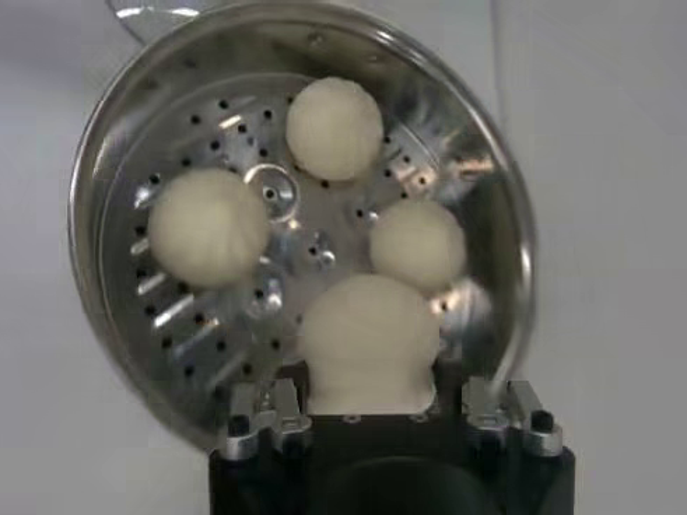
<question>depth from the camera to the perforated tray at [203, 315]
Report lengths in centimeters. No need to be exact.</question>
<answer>Approximately 30 centimeters</answer>
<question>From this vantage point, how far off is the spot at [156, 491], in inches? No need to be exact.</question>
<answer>Approximately 16 inches</answer>
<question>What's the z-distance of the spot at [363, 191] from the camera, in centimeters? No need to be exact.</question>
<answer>Approximately 37 centimeters</answer>
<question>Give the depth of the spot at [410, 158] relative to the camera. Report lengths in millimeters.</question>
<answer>Approximately 385 millimeters</answer>
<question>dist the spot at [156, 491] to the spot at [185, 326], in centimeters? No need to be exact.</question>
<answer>Approximately 20 centimeters</answer>
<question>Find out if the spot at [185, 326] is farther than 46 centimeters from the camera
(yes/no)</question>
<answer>No</answer>
